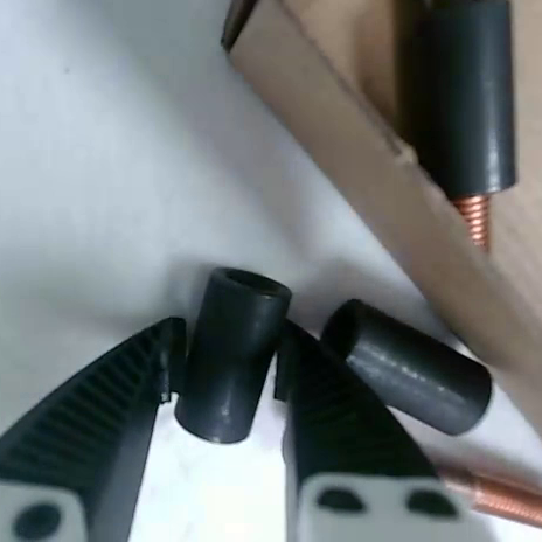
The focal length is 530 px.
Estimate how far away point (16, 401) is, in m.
0.144
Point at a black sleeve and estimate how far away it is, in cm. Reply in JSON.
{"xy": [236, 320], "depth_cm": 12.1}
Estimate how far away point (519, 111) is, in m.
0.137
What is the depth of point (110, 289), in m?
0.141
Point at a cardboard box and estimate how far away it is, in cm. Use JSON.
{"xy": [347, 111], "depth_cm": 10.5}
